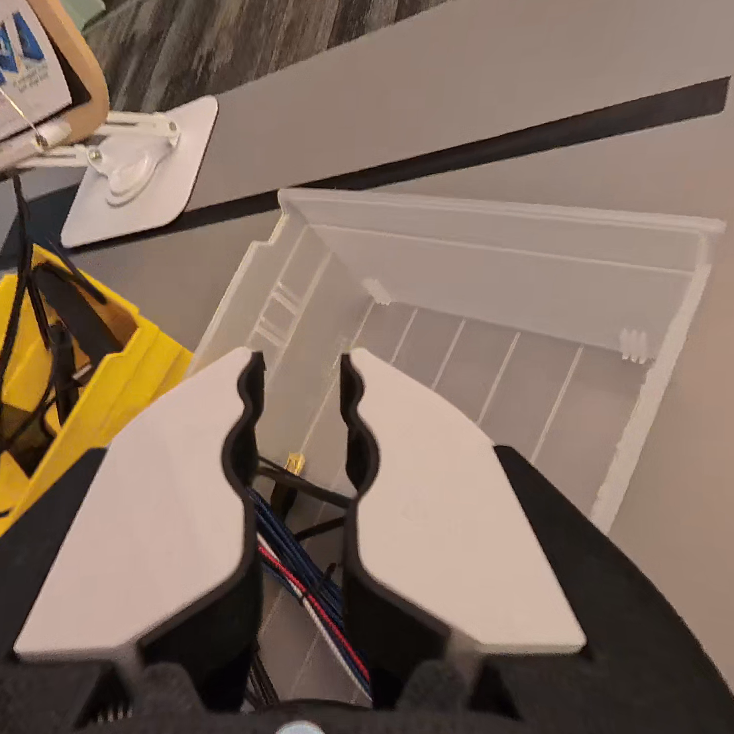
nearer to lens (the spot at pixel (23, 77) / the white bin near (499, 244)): white bin near (499, 244)
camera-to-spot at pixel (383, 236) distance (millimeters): 296
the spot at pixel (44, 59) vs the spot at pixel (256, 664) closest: spot at pixel (256, 664)
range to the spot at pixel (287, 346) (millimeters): 327
